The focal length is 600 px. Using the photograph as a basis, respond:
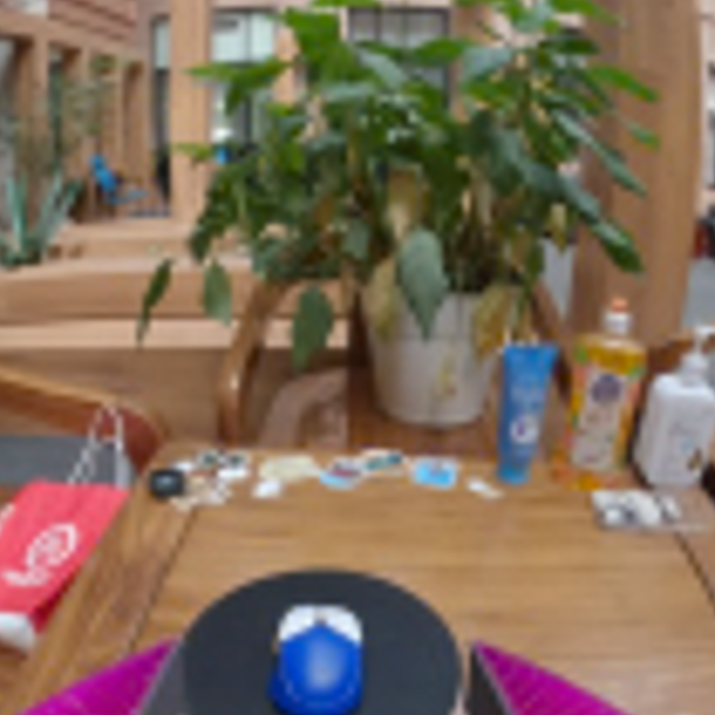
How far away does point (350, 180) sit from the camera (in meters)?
0.968

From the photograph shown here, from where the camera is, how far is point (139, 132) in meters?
6.867

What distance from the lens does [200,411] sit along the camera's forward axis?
171.6 cm

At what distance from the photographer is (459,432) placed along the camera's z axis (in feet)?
3.631

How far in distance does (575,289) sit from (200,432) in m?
1.279

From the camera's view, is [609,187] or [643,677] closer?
[643,677]

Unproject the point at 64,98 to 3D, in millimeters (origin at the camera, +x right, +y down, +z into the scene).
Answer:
(-2846, -2703, 5052)

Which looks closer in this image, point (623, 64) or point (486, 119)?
point (486, 119)

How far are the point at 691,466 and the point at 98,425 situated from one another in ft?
2.678

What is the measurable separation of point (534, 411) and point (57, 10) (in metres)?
6.955

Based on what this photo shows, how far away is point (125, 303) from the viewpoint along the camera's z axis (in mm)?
2195

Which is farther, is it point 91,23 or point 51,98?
point 91,23

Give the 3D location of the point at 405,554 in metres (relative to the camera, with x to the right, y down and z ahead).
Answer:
(0.046, 0.181, 0.531)

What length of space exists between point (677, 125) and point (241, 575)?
5.515ft

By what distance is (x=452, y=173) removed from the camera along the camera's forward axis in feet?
3.485

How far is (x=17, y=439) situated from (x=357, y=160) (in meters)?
1.548

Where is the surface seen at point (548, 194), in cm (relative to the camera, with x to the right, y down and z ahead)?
(29.5, -25.9, 87.1)

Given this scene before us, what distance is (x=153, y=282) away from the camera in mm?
1038

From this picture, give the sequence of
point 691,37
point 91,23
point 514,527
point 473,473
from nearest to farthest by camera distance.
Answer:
1. point 514,527
2. point 473,473
3. point 691,37
4. point 91,23

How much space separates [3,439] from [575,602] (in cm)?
193.5

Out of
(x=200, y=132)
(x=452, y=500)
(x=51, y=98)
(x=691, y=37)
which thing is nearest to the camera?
(x=452, y=500)

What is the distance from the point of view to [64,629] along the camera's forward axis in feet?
1.330

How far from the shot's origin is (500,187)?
2.909ft
